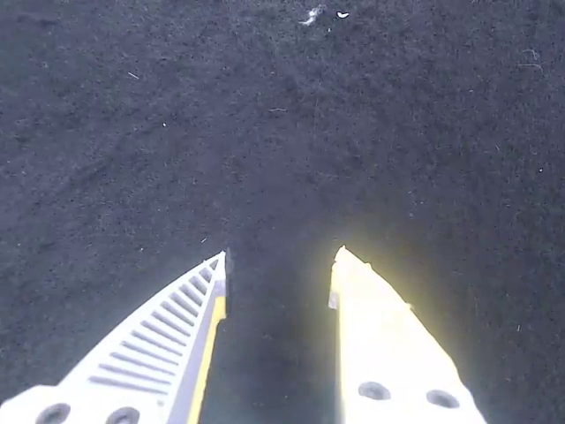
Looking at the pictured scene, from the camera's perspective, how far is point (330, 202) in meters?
0.189

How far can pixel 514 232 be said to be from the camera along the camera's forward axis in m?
0.204

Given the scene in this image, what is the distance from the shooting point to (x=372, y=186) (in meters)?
0.193

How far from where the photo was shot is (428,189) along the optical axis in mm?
198

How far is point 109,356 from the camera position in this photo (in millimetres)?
85

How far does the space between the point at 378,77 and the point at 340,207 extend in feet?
0.223

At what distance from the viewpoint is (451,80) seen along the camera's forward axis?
206 millimetres

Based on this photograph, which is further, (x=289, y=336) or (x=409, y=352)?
(x=289, y=336)

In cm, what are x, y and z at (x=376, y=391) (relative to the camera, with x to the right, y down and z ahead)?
(2.1, 3.7, 8.1)

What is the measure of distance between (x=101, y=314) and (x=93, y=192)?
0.050 metres

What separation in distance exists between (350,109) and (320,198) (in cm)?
4.6

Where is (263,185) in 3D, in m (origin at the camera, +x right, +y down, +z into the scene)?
(-0.004, -0.010, 0.184)

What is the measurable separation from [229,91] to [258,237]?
6.7 centimetres

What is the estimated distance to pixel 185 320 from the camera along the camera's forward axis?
0.098 meters

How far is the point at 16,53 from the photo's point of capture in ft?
0.551

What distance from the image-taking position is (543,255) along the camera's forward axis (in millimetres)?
205

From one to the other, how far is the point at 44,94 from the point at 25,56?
0.018 m

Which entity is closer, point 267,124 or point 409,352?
point 409,352

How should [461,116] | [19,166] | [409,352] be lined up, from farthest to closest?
[461,116] → [19,166] → [409,352]

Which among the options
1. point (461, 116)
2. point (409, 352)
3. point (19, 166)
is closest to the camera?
point (409, 352)

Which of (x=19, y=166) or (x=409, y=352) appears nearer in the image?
(x=409, y=352)

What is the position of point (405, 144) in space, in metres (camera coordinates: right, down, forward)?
(0.066, -0.031, 0.198)

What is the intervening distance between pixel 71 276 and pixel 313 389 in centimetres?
11.3
